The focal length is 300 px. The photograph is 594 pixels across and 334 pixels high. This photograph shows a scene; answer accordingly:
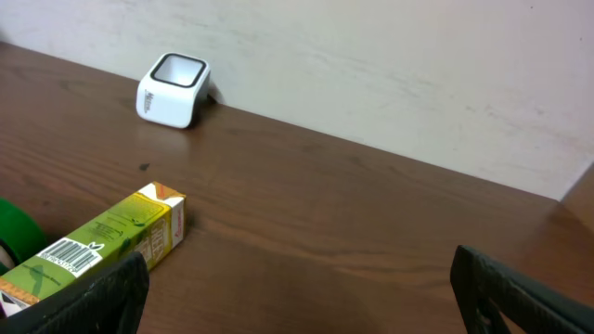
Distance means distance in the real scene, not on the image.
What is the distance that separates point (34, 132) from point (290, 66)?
0.403 m

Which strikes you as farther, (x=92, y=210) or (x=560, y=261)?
(x=560, y=261)

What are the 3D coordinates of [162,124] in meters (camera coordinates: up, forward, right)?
(0.066, 0.483, -0.211)

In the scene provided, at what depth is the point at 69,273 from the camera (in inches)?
7.18

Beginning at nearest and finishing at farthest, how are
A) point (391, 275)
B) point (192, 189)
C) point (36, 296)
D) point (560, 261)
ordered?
point (36, 296), point (391, 275), point (192, 189), point (560, 261)

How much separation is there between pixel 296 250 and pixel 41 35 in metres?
0.662

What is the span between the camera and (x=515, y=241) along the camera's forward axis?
45.9cm

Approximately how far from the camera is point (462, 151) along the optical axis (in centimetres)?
61.8

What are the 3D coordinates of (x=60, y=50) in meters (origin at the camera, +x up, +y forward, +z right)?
(0.231, 0.596, -0.467)

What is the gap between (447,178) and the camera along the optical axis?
1.950 ft

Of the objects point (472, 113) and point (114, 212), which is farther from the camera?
point (472, 113)

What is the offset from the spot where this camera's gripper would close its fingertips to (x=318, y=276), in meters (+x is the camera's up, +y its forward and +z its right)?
(-0.078, 0.210, 0.025)

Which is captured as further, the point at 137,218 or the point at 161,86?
the point at 161,86

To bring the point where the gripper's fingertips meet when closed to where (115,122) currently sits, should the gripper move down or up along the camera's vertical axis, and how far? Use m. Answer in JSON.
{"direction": "up", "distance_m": 0.100}

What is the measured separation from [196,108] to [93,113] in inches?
6.02

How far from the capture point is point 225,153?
460mm

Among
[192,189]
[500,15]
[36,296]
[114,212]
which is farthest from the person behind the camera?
[500,15]

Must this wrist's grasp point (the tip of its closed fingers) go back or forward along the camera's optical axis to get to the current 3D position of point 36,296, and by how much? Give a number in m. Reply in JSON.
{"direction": "forward", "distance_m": 0.072}

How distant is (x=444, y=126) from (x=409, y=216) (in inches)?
9.95

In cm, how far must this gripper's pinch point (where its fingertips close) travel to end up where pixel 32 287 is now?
17.1

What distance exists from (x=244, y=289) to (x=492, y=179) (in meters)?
0.604

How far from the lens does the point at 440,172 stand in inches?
24.08

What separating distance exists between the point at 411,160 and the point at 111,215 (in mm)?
552

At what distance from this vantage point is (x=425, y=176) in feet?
1.875

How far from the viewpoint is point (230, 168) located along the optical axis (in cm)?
43.0

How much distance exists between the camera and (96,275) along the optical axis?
0.076 meters

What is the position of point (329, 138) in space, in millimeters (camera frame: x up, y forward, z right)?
(55, 609, 72)
